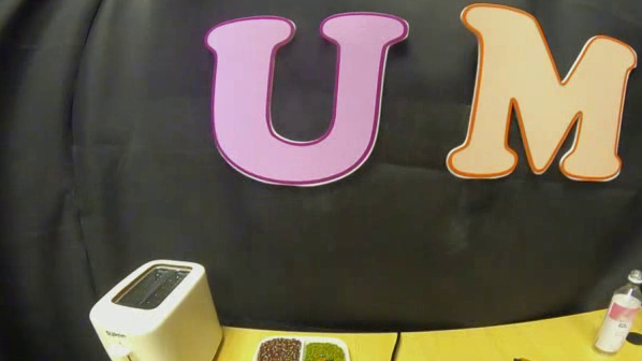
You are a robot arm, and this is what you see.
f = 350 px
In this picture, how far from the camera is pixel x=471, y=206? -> Approx. 51 cm.
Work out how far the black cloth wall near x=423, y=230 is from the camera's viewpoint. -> Approx. 53 cm.
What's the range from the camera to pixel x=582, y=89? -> Approx. 44 cm.
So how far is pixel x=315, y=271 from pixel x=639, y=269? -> Approx. 72 cm.
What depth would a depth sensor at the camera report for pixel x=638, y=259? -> Approx. 50 cm.
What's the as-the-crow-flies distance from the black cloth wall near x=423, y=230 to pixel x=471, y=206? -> Approx. 9 cm.
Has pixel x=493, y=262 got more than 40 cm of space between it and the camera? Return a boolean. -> True
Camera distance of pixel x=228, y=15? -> Approx. 49 cm.
